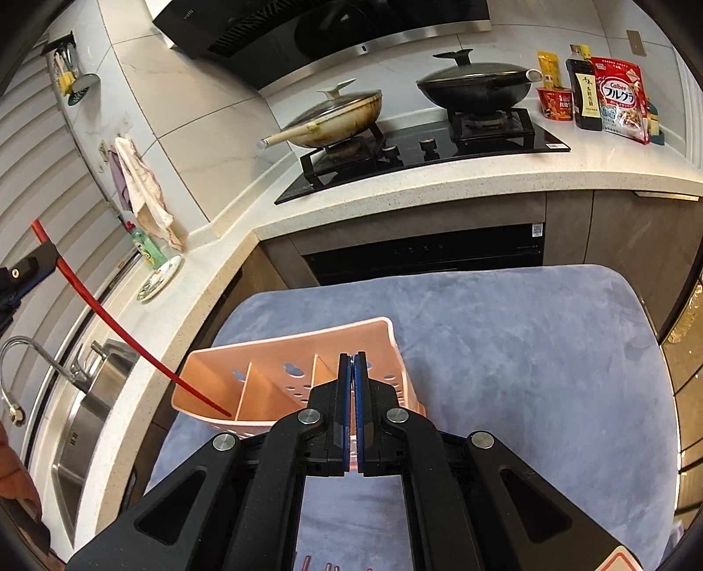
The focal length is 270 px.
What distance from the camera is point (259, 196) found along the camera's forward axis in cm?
85.1

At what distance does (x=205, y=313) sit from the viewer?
50.8 cm

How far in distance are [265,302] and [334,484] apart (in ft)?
1.148

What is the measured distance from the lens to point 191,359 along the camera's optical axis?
8.41 inches

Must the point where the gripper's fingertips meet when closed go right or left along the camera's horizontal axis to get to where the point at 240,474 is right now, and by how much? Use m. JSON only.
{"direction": "left", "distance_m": 0.034}

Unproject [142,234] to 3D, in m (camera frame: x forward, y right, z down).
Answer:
(0.747, -0.758, -0.218)

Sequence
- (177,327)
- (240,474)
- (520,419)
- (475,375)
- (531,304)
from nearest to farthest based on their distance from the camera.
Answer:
(240,474)
(520,419)
(475,375)
(531,304)
(177,327)

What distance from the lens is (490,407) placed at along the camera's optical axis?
0.228 m

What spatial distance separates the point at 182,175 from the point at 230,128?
291 millimetres

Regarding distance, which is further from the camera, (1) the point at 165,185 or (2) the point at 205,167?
(2) the point at 205,167

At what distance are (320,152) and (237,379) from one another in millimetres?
809

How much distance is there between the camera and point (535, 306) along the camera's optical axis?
0.282 meters

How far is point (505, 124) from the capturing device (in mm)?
529

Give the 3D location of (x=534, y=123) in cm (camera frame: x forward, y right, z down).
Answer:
(53.5, 52.1, -49.5)

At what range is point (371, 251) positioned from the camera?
636 mm

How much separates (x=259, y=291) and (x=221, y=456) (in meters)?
0.650

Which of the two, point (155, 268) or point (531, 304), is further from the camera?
point (155, 268)

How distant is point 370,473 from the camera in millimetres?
66

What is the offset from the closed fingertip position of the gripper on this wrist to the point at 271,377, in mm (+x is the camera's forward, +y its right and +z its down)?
(95, -73, 36)

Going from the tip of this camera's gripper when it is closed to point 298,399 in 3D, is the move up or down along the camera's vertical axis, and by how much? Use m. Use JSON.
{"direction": "down", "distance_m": 0.065}

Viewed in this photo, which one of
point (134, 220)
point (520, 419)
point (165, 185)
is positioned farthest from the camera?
point (134, 220)

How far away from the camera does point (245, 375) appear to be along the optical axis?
227 mm

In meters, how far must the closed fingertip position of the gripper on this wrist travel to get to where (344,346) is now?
0.056

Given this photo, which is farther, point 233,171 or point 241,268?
point 233,171

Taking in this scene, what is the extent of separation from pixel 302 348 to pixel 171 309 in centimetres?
50.2

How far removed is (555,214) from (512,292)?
292mm

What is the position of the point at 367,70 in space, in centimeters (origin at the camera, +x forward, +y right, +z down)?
(73.6, 5.0, -81.5)
